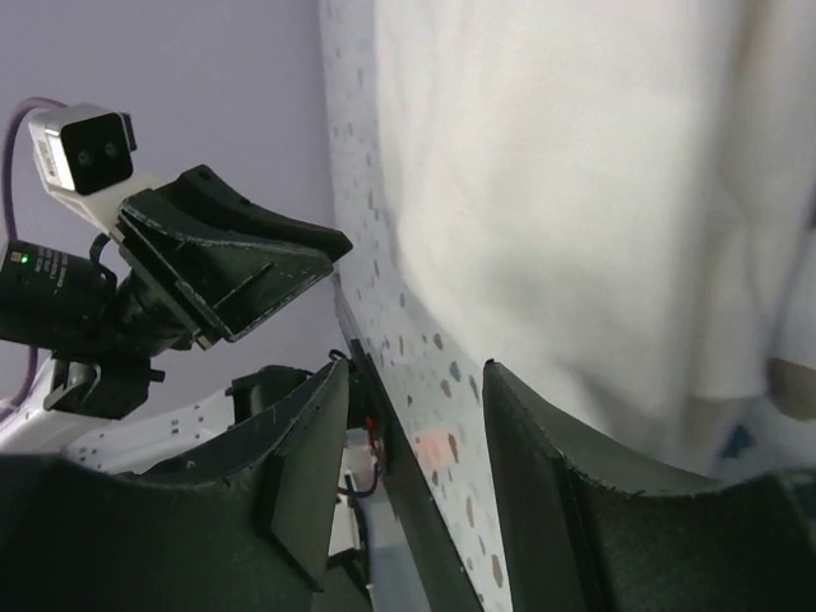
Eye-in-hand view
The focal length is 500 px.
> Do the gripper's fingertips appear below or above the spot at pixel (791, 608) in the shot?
Above.
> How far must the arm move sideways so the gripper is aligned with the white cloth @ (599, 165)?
1.7 inches to the right.
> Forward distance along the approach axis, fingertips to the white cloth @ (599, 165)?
Roughly 0.8 inches.
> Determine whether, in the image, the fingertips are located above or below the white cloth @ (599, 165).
Below.
